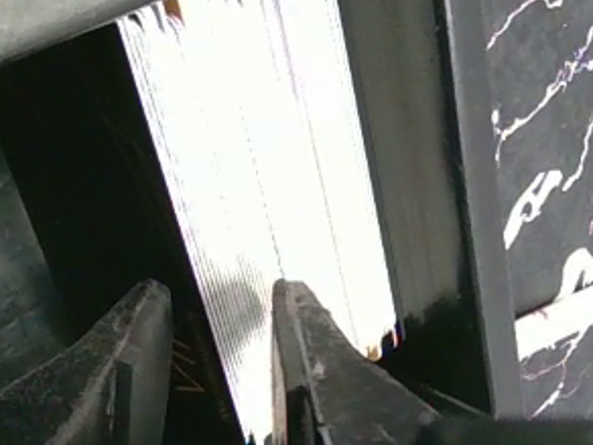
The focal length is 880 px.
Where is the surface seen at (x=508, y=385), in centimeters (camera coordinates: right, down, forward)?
(4.1, 3.2, 17.5)

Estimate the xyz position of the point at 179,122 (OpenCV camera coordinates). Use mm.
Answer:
(-18, -15, 132)

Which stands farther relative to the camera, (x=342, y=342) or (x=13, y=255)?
(x=13, y=255)

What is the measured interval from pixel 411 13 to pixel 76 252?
0.080 metres

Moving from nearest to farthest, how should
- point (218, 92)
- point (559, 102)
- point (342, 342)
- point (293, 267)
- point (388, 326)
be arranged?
1. point (342, 342)
2. point (218, 92)
3. point (293, 267)
4. point (388, 326)
5. point (559, 102)

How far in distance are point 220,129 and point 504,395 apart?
8.1 centimetres

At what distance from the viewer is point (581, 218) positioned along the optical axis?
33.6 cm

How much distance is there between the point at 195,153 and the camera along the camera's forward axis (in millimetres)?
135

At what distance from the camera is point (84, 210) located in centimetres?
15.8

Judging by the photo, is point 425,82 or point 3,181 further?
point 3,181

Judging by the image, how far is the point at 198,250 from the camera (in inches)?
5.54

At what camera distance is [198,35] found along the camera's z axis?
0.427 ft

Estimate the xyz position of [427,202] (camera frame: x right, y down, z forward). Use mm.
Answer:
(23, -4, 156)

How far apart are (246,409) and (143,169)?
0.049 meters

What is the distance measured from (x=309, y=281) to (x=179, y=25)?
2.14 inches

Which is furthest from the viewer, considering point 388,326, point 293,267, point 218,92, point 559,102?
point 559,102

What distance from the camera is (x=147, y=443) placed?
12.9 cm

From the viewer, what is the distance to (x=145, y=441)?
125mm

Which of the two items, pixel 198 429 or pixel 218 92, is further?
pixel 198 429

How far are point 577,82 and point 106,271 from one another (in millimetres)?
206

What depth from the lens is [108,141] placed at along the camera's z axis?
0.456 feet

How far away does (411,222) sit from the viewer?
0.528ft

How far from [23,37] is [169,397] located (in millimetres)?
90
